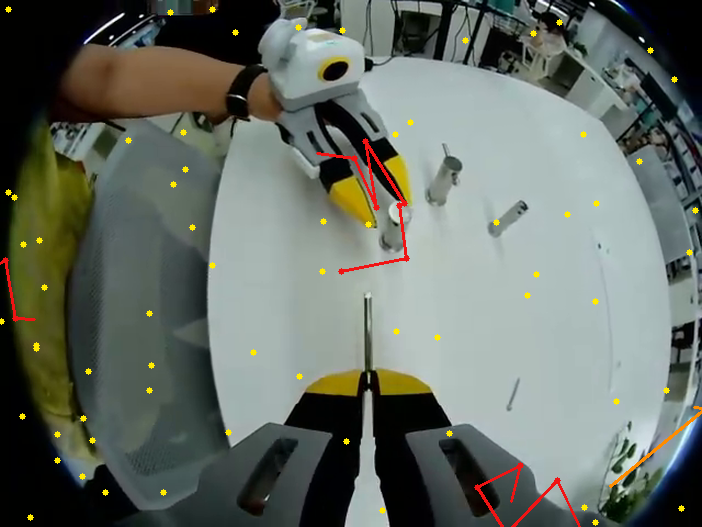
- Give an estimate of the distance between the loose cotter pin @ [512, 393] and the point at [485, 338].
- 8.1 centimeters.
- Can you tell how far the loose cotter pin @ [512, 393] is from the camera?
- 19.2 centimeters.
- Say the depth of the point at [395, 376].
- 9.8 centimeters.
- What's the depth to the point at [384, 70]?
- 33.0 centimeters.
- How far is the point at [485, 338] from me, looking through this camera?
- 21.0 centimeters.
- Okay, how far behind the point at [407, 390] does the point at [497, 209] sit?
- 16.5 centimeters.
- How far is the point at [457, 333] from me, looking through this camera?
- 21.2 centimeters.
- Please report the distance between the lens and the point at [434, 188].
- 22.7 centimeters.
